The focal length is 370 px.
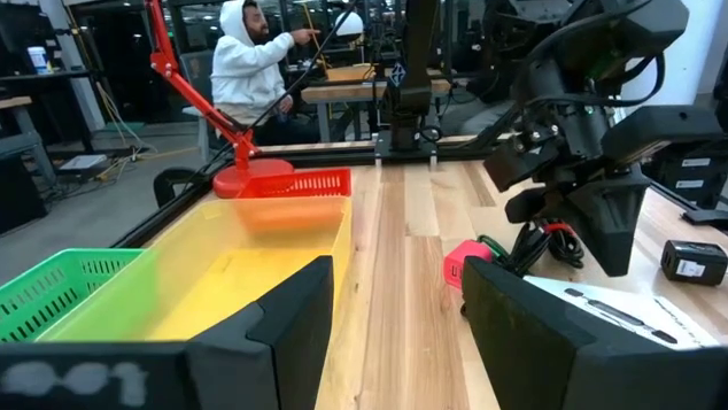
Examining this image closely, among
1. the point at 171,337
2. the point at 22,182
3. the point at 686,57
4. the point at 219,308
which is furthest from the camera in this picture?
the point at 686,57

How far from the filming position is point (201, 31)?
383.0 cm

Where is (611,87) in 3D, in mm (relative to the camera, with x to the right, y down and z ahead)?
(210, -100, 312)

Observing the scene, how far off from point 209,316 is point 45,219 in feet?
11.136

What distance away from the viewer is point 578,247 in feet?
1.247

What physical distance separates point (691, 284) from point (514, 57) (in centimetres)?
27.4

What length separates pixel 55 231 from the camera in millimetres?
2661

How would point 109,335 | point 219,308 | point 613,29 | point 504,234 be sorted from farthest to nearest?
1. point 504,234
2. point 219,308
3. point 109,335
4. point 613,29

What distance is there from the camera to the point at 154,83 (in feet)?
15.040

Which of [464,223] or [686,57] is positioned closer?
[464,223]

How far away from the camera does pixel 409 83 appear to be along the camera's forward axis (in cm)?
66.3

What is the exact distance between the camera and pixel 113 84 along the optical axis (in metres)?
4.430

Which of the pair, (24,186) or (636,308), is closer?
(636,308)

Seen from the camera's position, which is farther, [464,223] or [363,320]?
[464,223]

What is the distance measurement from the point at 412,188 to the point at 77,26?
4.758 metres

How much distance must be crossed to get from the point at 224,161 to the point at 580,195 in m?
0.662

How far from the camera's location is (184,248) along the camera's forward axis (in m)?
0.407

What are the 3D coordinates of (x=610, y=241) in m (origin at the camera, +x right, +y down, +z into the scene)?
(0.197, 0.029, 0.293)

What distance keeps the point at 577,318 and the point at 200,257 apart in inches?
16.98

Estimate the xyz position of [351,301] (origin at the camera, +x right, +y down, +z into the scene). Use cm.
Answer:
(-1.2, 9.6, 36.8)

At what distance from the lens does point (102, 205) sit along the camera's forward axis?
307.0 cm

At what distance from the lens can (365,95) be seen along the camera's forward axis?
6.885 ft

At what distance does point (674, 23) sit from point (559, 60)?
7.7 cm
